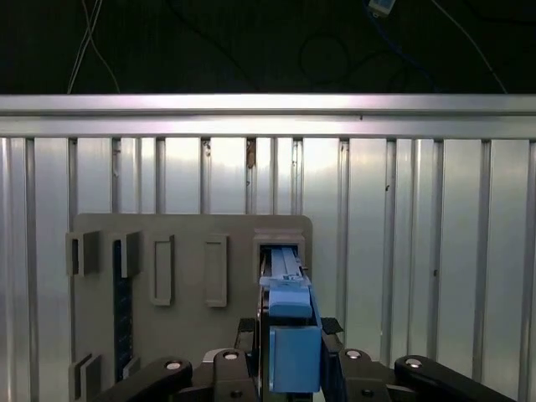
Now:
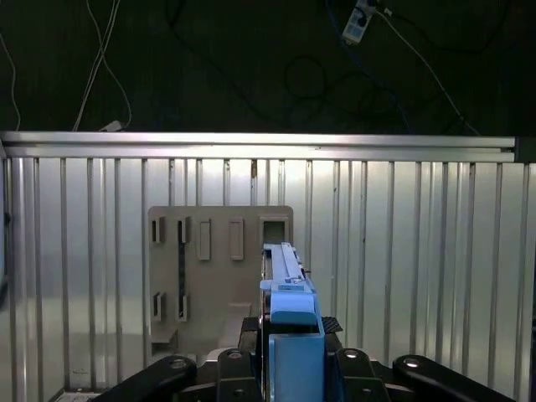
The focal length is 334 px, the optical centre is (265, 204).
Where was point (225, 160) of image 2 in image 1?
[204, 139]
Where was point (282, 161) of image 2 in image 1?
[299, 140]
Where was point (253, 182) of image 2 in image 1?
[249, 177]
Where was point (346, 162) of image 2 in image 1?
[407, 142]
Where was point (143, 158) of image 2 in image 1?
[71, 137]
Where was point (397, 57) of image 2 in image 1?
[434, 31]
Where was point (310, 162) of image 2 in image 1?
[345, 143]
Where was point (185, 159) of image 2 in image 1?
[138, 138]
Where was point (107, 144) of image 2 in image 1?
[14, 115]
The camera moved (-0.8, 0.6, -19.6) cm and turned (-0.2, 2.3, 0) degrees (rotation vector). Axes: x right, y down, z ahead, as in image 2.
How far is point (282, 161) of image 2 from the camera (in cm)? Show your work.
Same point in image 1: (299, 140)
Lens distortion: small
Without the rotation = (299, 140) rotated by (0.2, -2.3, 0) degrees = (286, 139)
Shift in y = 139 - 161 = -22 px
Pixels from centre = 139 - 204 = -65 px
Depth = (focal length * move down - pixels from centre * move ahead) / shift = (334 * 0.6 - (-65) * (-19.6)) / (-22) = (200.4 - 1274) / (-22) = -1073.6 / (-22) = 48.8 cm
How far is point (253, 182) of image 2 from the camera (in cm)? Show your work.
Same point in image 1: (249, 177)
Lens distortion: small
Without the rotation = (249, 177) rotated by (0.2, -2.3, 0) degrees = (236, 176)
Shift in x = 236 - 253 = -17 px
Pixels from centre = 236 - 265 = -29 px
Depth = (focal length * move right - pixels from centre * move ahead) / shift = (334 * (-0.8) - (-29) * (-19.6)) / (-17) = (-267.2 - 568.4) / (-17) = -835.6 / (-17) = 49.2 cm
